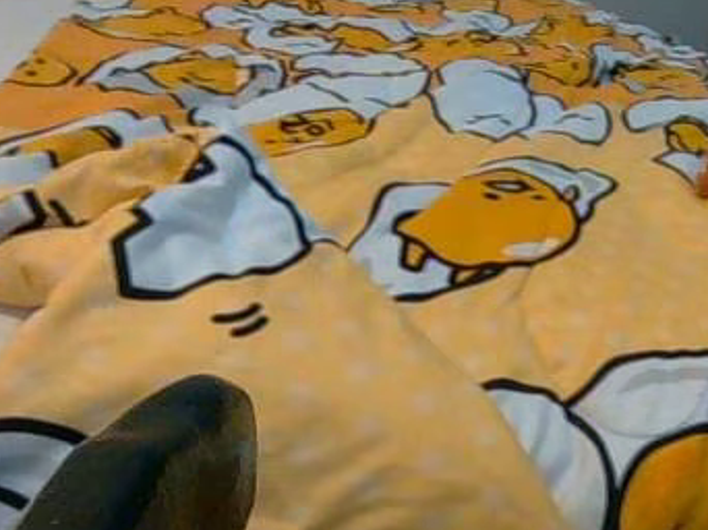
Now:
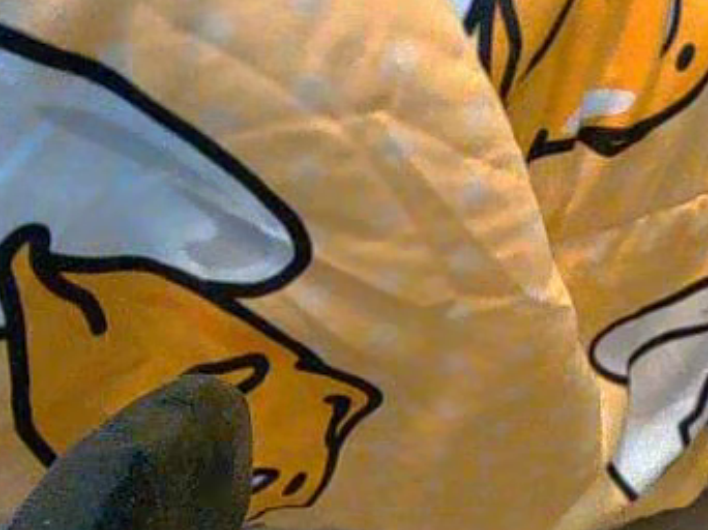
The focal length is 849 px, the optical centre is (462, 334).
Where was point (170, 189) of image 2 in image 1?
out of view
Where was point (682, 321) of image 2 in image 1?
out of view
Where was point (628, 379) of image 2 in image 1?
out of view
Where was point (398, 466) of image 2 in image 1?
out of view
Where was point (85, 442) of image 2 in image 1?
on the gripper
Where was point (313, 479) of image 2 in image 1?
out of view
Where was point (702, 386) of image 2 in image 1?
out of view
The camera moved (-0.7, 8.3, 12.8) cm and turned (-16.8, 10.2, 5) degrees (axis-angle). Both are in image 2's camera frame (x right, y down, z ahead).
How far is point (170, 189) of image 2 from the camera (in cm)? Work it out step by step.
Match in image 1: out of view, so can't triangulate
Depth by eye ≈ 25.7 cm
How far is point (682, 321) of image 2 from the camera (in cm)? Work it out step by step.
Match in image 1: out of view, so can't triangulate
Depth by eye ≈ 45.8 cm
